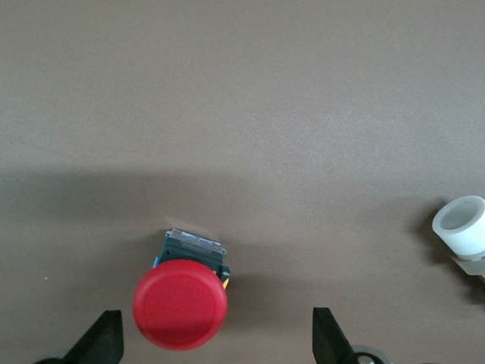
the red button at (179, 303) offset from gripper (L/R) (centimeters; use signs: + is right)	-1.3
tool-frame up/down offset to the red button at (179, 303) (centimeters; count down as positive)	-2.1
